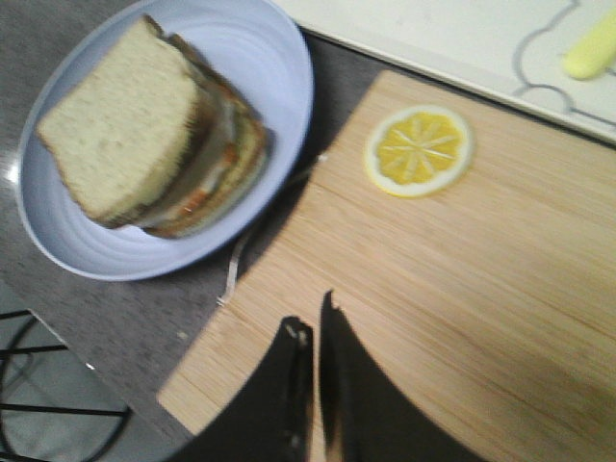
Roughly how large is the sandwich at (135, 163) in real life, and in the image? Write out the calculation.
Real span ≈ 12.2 cm
Endpoints: (86, 215), (220, 75)
Span in pixels = √((220 − 86)² + (215 − 75)²) = 194 px
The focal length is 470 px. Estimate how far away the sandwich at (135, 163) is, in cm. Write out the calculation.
Distance = focal length × real span / span in pixels = 470 × 12.2 / 194 = 29.6 cm
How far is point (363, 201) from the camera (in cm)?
27.3
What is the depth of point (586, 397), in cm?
21.2
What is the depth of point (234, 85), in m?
0.35
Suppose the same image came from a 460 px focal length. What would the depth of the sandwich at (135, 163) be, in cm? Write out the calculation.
Distance = focal length × real span / span in pixels = 460 × 12.2 / 194 = 28.9 cm
